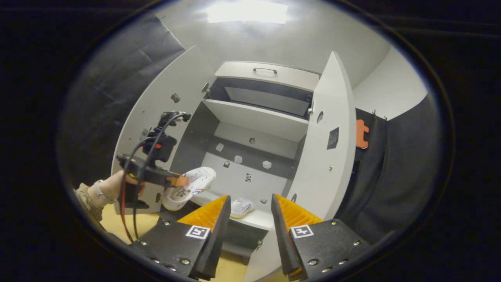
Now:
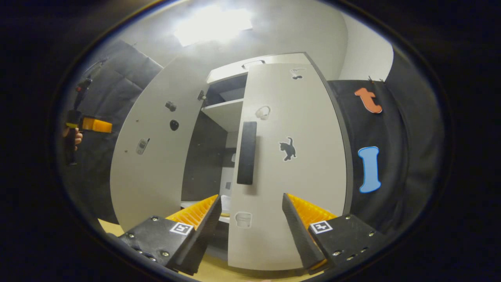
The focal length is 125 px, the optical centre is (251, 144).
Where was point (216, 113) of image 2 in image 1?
[217, 108]
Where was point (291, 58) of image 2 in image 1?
[303, 77]
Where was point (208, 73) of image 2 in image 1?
[220, 63]
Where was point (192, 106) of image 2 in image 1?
[195, 96]
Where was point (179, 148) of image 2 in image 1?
[175, 135]
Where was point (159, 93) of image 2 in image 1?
[170, 84]
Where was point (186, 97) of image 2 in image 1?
[192, 88]
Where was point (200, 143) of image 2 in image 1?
[193, 131]
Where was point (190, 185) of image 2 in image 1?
[176, 165]
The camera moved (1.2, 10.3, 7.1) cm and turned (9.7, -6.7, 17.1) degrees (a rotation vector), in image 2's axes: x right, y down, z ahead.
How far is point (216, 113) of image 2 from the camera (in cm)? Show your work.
Same point in image 1: (217, 108)
Lens distortion: too large to triangulate
Estimated depth ≈ 54.7 cm
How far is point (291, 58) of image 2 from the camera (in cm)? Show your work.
Same point in image 1: (303, 77)
Lens distortion: too large to triangulate
Estimated depth ≈ 39.7 cm
